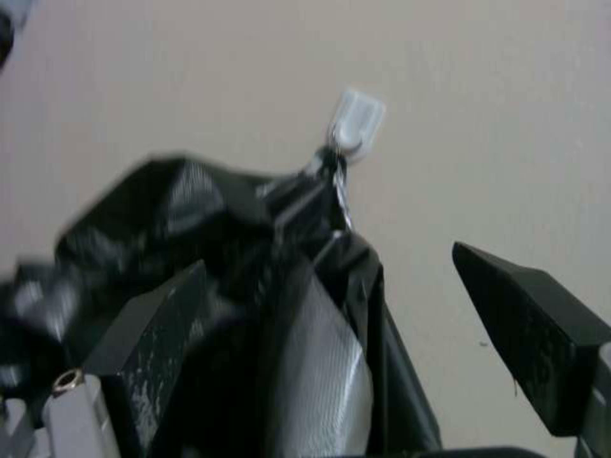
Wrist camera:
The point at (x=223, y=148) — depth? approx. 32.6 centimeters
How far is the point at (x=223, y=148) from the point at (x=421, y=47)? approx. 20.8 centimeters
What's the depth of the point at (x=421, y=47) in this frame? approx. 27.7 centimeters
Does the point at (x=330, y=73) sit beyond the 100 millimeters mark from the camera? yes
